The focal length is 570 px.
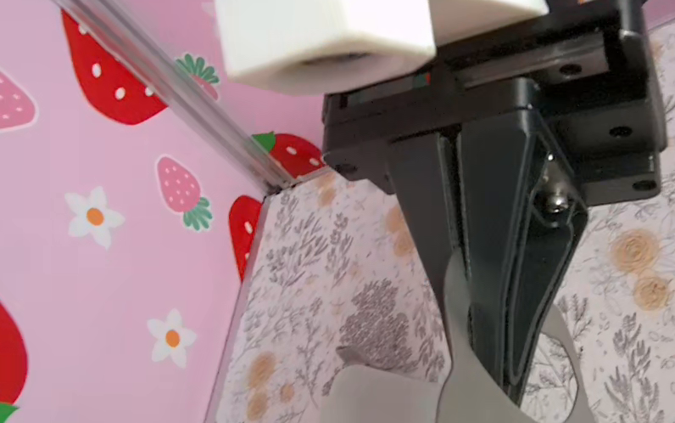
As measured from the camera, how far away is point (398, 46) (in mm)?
102

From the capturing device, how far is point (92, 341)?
614 millimetres

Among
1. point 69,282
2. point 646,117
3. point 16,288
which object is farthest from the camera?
point 69,282

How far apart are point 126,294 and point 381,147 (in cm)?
54.5

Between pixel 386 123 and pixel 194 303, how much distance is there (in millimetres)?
593

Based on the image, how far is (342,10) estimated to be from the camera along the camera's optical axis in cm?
9.3

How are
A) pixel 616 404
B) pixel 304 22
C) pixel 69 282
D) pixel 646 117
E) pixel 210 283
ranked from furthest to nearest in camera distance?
pixel 210 283, pixel 69 282, pixel 616 404, pixel 646 117, pixel 304 22

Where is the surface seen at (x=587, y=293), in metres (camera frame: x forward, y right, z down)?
(0.438, 0.206, 0.063)

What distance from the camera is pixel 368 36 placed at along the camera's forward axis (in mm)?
96

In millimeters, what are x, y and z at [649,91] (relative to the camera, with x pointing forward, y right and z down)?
(151, 89, -32)

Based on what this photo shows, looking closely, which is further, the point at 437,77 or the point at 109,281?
the point at 109,281

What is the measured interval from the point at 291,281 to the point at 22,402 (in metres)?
0.275

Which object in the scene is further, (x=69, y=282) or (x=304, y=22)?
(x=69, y=282)

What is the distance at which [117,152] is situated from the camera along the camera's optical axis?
2.316ft

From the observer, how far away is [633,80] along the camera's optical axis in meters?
0.151

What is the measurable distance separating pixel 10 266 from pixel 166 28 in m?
0.316

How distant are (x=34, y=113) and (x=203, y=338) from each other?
28.4 centimetres

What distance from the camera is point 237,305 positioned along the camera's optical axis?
740 mm

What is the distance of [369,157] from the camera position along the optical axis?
18.1 cm

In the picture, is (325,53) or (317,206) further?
(317,206)

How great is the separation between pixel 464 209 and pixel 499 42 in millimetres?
46

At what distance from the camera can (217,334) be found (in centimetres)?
73.2

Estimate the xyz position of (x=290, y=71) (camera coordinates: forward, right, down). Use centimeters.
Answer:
(10.6, -0.8, -2.3)
